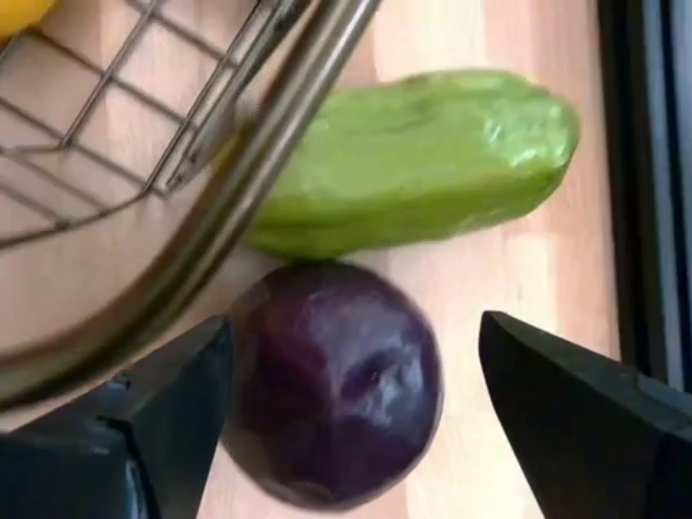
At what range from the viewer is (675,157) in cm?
20.3

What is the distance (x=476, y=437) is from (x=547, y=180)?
0.338 feet

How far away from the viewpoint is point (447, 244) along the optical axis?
18.4 cm

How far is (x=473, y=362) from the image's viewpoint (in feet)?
0.614

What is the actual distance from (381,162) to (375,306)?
0.038 meters

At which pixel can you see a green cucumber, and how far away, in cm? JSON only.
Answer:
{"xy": [423, 156], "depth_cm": 12.8}

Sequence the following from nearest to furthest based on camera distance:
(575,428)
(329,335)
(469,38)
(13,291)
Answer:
(575,428) → (329,335) → (13,291) → (469,38)

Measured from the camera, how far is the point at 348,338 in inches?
4.62

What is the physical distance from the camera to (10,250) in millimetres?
138

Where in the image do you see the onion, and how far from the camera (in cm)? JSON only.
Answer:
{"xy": [336, 378], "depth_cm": 11.5}

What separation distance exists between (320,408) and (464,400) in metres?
0.090

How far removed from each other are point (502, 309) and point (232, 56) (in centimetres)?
13.9

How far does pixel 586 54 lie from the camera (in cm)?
20.3

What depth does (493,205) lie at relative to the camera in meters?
0.143

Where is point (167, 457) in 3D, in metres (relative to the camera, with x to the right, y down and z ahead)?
(-0.028, 0.031, 0.070)

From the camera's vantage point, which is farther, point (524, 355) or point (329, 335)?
point (329, 335)

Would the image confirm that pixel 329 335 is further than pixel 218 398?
Yes

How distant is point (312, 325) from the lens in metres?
0.118

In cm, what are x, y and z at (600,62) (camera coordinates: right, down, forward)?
(10.7, -8.3, 20.5)
